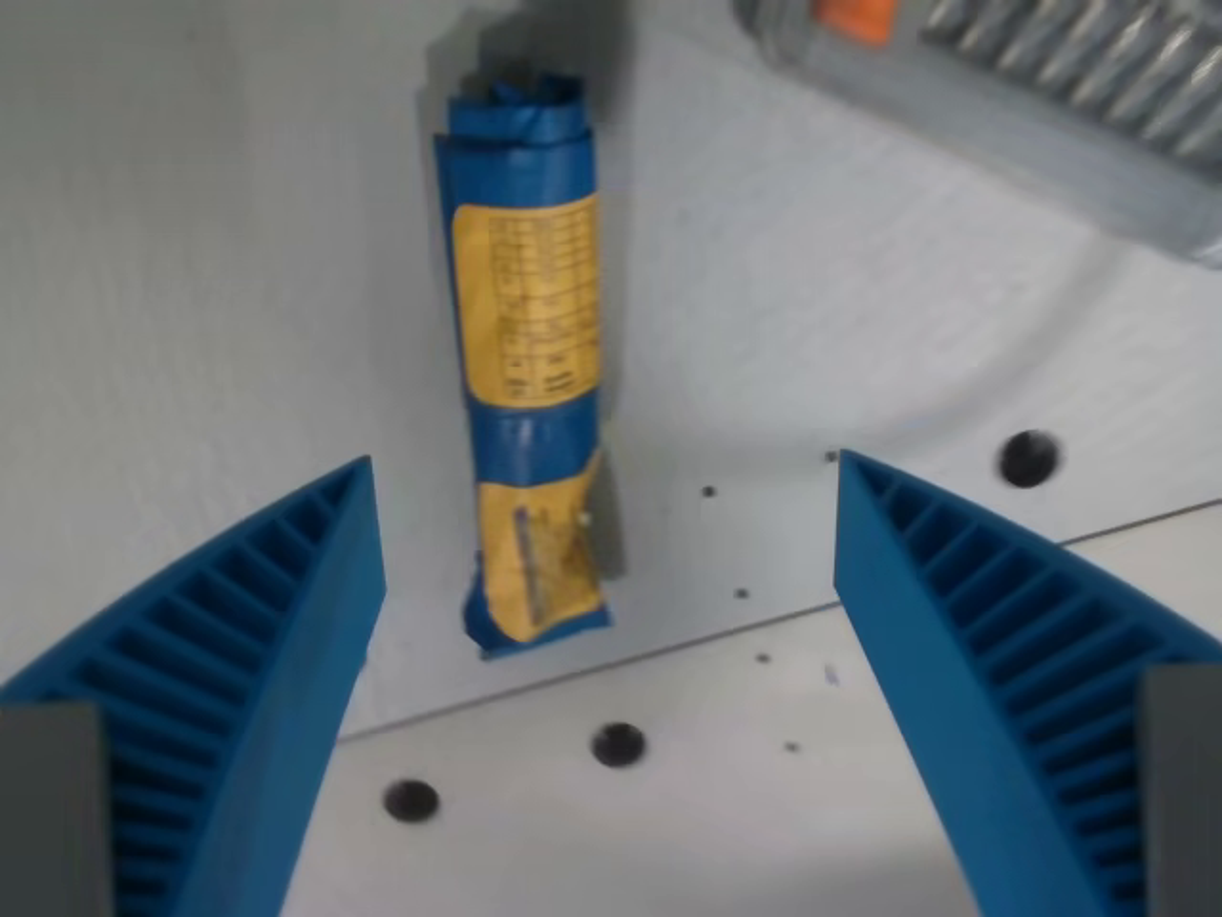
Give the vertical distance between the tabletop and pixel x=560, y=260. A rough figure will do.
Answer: 3 cm
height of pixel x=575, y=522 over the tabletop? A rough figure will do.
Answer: 3 cm
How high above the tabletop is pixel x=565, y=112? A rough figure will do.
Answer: 3 cm
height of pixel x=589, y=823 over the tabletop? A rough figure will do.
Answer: 0 cm
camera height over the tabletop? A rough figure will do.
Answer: 29 cm
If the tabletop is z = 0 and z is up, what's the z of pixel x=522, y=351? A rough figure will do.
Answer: 3 cm
